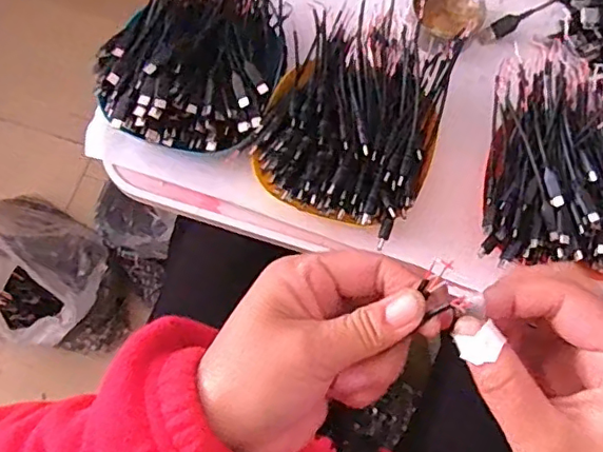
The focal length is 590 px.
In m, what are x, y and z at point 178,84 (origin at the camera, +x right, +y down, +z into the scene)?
(-0.090, -0.105, 0.458)

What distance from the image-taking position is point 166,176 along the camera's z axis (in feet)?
1.64

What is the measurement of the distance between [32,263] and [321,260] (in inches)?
22.30

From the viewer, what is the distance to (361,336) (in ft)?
0.82

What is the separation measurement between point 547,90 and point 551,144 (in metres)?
0.05

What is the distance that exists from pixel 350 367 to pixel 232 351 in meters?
0.05

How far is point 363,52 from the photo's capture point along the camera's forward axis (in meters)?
0.47

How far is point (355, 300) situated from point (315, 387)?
4.6 centimetres

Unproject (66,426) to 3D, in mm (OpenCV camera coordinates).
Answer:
(-108, 94, 279)

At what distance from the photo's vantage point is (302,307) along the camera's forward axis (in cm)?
26.1

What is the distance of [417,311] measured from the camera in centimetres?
24.8

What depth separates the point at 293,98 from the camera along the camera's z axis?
0.45 metres

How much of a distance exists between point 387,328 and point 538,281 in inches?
2.59

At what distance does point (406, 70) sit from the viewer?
46.8 cm

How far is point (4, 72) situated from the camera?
47.49 inches

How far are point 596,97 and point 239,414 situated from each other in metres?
0.38

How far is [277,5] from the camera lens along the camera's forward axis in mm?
510

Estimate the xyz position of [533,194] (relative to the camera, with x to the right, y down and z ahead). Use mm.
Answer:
(175, -22, 433)
